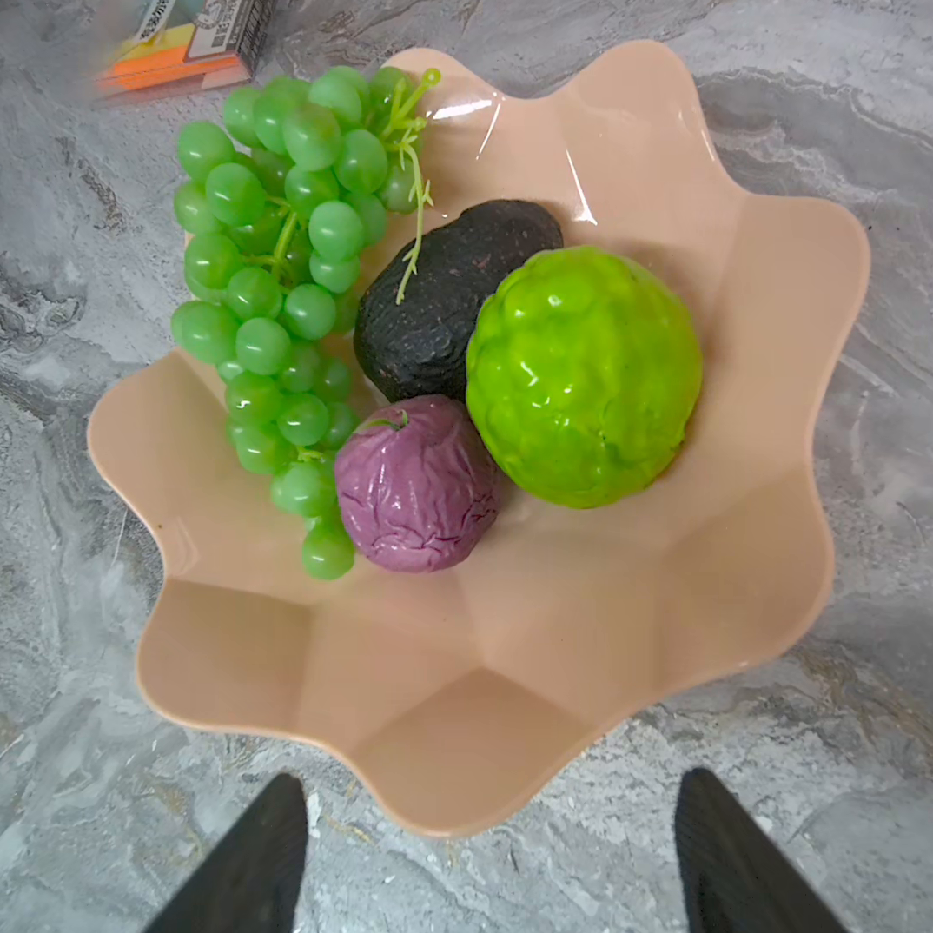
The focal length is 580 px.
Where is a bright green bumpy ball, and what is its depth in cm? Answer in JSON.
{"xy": [585, 360], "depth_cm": 16.4}
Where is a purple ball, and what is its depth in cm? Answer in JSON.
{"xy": [417, 475], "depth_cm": 18.2}
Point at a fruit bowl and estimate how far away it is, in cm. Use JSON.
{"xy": [464, 674], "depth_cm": 18.7}
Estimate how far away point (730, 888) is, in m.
0.075
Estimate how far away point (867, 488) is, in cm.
20.2
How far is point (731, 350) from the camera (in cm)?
19.2
